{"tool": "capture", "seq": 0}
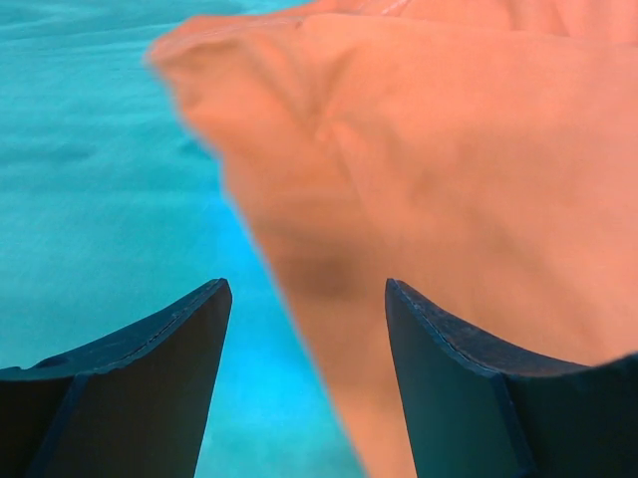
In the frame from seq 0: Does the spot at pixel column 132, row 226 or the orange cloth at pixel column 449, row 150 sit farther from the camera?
The spot at pixel column 132, row 226.
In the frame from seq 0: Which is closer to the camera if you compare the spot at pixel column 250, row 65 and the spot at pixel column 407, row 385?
The spot at pixel column 407, row 385.
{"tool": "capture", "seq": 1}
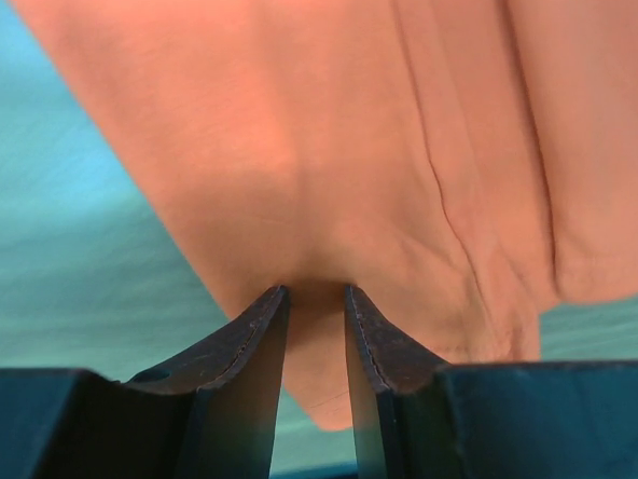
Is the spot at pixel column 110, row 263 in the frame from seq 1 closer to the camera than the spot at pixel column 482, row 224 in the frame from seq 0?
Yes.
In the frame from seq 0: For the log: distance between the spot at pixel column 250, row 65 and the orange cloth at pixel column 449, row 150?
Approximately 11 cm.
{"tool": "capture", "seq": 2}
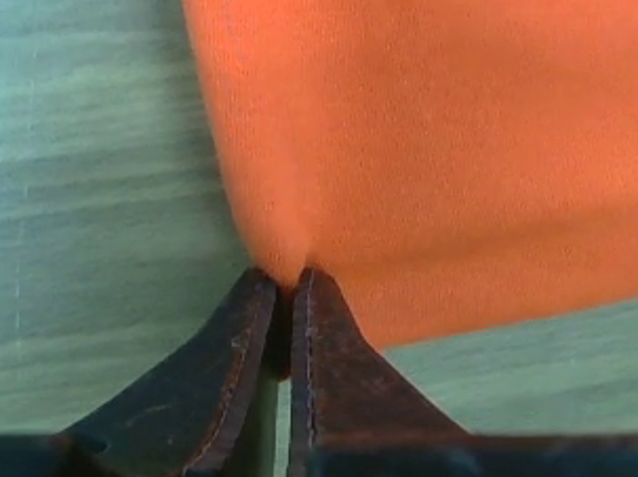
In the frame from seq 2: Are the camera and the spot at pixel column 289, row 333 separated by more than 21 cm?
No.
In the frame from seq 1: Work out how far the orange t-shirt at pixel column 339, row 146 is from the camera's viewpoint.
Approximately 13 cm.
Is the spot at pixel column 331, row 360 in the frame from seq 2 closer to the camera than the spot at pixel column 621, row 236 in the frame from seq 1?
Yes.
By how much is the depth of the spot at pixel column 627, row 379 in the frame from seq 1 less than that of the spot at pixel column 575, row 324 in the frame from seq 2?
14 cm.
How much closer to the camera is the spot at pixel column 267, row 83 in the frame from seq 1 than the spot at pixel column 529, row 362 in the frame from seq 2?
5 cm.
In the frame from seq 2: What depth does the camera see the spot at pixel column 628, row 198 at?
Approximately 14 cm.
